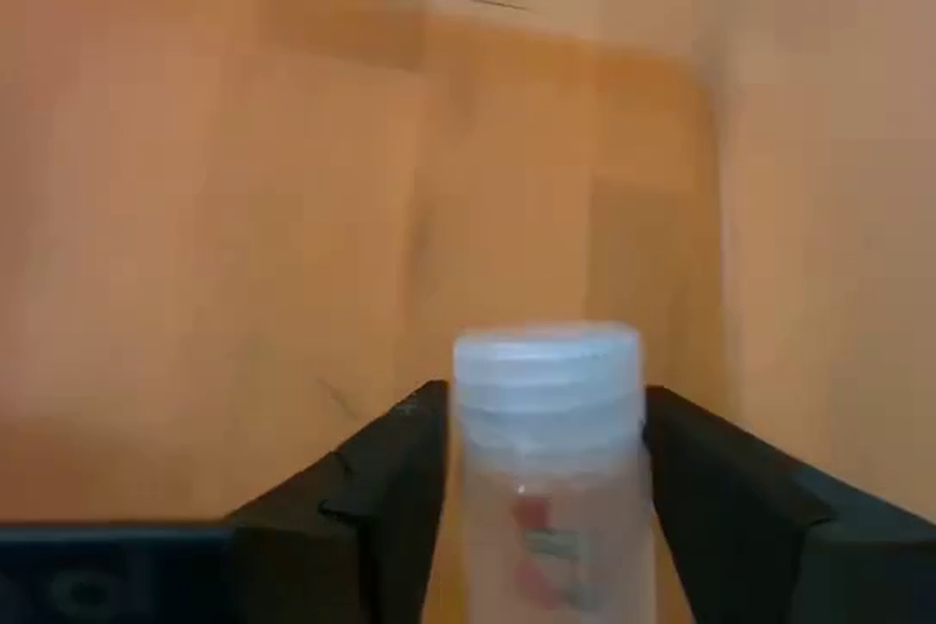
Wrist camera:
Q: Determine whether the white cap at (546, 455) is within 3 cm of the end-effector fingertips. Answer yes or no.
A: Yes
